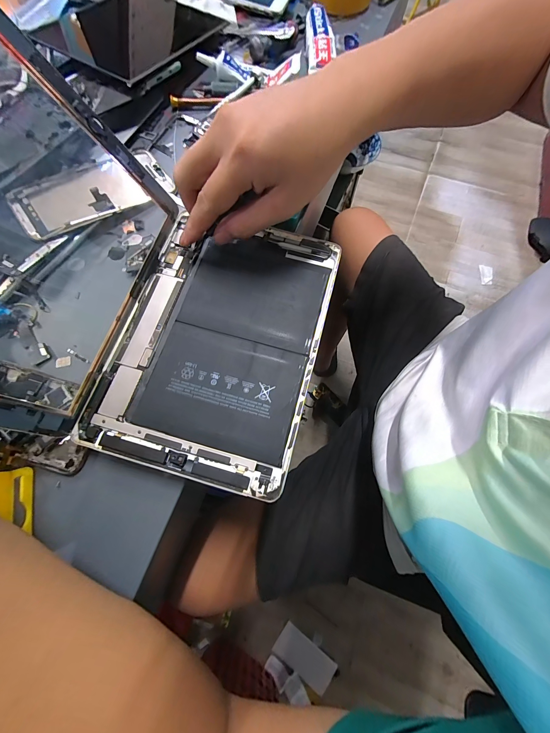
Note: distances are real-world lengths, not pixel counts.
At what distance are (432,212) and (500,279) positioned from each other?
0.399 meters

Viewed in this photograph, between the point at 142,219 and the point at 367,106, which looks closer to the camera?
the point at 367,106

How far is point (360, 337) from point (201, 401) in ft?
1.407

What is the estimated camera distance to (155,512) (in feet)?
0.709

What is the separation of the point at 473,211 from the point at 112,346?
1.557m

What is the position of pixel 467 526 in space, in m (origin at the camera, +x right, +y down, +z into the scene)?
(0.145, 0.121, 0.207)

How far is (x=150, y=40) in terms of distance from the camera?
0.479 meters

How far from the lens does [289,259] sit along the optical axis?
0.878ft

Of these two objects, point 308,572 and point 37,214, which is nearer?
point 37,214

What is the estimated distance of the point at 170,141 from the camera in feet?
1.125

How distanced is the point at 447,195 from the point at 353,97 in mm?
1384

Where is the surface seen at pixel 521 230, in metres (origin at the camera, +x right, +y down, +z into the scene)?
(1.042, -0.573, 1.162)

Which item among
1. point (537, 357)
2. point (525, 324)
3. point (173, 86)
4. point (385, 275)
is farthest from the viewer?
point (385, 275)

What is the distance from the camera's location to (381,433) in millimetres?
370

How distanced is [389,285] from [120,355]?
0.500 m

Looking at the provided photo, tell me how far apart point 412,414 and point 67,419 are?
0.348m

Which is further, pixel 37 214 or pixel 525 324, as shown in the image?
pixel 37 214

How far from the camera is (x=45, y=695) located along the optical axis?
5.07 inches

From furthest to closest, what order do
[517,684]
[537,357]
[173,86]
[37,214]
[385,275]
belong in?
[385,275]
[173,86]
[37,214]
[537,357]
[517,684]

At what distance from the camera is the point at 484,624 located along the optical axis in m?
0.151

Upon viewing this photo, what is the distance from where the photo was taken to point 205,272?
26.3 cm

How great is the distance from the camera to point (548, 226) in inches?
16.70

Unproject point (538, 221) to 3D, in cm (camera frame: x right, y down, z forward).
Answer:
(41.6, -22.8, 43.3)
